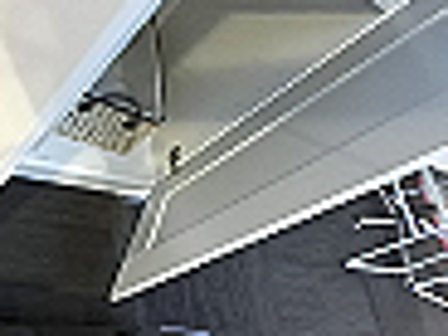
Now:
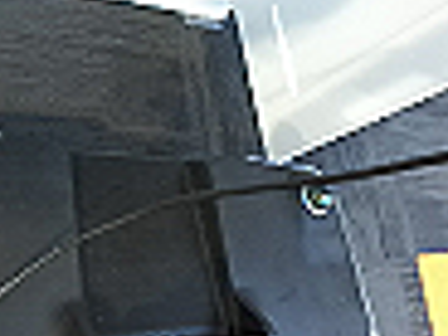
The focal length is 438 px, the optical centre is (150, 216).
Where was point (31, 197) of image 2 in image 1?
out of view
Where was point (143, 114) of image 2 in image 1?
[83, 276]
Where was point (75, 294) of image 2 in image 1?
out of view
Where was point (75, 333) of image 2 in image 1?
out of view
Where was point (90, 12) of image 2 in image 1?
[46, 196]
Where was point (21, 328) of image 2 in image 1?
out of view
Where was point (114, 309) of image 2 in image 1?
out of view
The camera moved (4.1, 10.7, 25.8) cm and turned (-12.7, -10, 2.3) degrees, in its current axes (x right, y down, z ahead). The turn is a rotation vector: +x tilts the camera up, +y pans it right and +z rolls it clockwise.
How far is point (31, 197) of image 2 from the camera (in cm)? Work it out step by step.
In image 1: out of view, so can't triangulate
Estimated depth ≈ 46.2 cm
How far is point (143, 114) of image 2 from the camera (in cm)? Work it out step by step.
In image 1: (83, 276)
Lens distortion: small
With the camera's turn undone = (83, 276) rotated by (12.7, 10, -2.3) degrees = (161, 179)
Shift in y = 179 - 114 = 65 px
Pixels from centre = 179 - 216 = -37 px
Depth = (focal length × move down - pixels from centre × move ahead) / shift = (438 × 10.7 - (-37) × 25.8) / 65 = (4686.6 - (-954.6)) / 65 = 5641.2 / 65 = 86.8 cm
